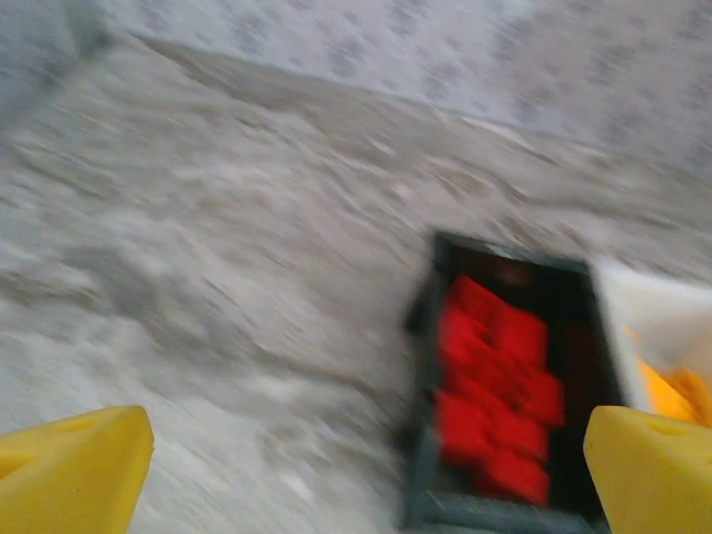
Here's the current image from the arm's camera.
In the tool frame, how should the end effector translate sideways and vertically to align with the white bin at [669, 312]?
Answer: Move the gripper 22.8 centimeters right and 9.9 centimeters down.
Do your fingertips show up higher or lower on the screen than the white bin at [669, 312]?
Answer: The fingertips are lower in the image.
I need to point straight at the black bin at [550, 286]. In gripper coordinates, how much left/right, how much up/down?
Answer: To line the gripper up with the black bin at [550, 286] in its own frame, it should move 13.4 centimeters right and 7.7 centimeters down.
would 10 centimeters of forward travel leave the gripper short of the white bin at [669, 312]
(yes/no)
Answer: yes
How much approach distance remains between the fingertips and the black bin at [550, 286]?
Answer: 21.3 centimeters in the pointing direction.
